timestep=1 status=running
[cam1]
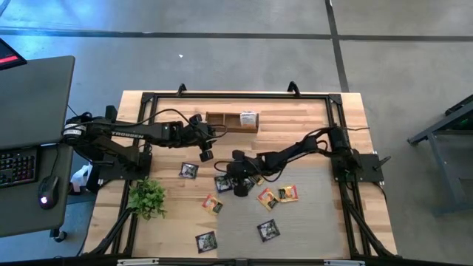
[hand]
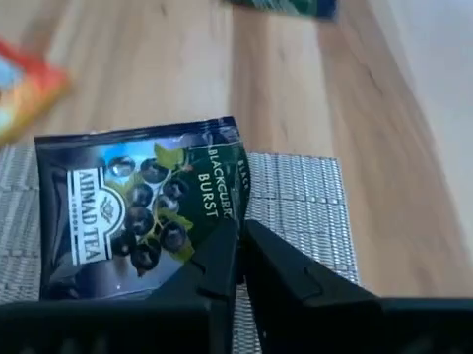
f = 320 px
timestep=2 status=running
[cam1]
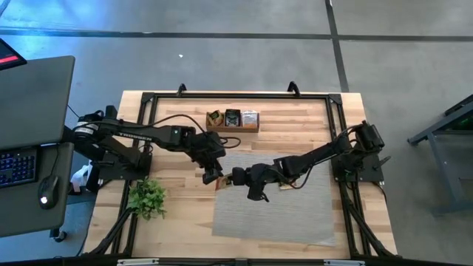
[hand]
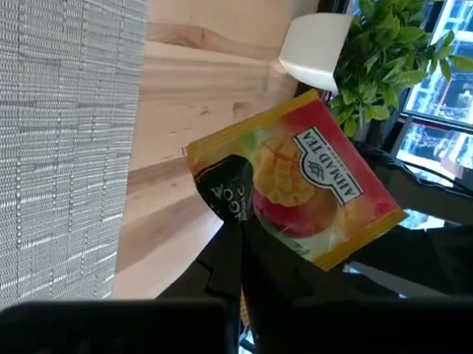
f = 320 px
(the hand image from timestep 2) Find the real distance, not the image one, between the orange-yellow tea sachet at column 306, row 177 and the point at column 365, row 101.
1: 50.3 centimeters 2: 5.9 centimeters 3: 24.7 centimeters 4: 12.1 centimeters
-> 3
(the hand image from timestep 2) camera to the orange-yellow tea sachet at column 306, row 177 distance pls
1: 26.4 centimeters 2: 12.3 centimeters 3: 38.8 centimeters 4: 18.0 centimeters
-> 2
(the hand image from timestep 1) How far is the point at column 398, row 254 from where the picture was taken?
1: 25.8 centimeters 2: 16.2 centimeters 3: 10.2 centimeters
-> 3
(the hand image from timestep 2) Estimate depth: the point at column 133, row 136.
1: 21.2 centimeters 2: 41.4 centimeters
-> 1
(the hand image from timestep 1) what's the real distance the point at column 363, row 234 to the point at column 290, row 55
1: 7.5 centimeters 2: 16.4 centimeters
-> 1
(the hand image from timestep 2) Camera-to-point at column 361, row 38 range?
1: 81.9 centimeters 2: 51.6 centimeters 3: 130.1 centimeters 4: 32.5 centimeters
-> 4
